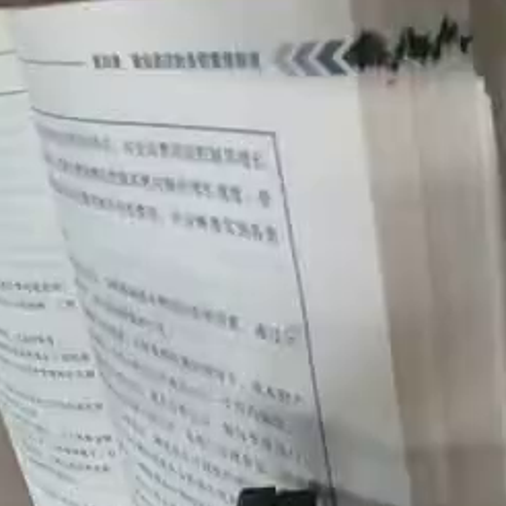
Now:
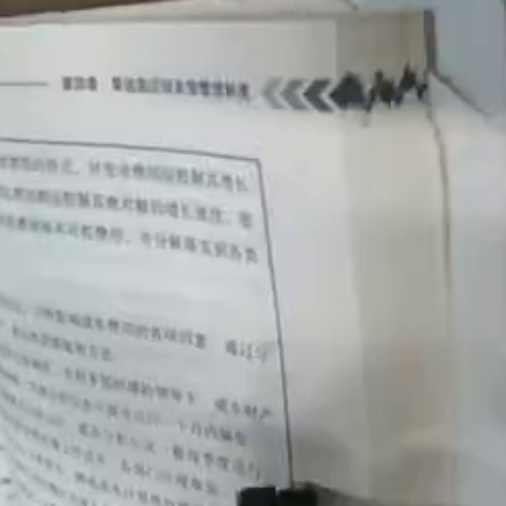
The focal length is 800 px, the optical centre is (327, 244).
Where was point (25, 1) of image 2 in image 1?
out of view
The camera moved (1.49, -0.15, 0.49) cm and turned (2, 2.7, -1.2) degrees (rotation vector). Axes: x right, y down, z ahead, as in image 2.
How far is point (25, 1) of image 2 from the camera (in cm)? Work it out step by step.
In image 1: out of view, so can't triangulate
Depth: about 20.3 cm
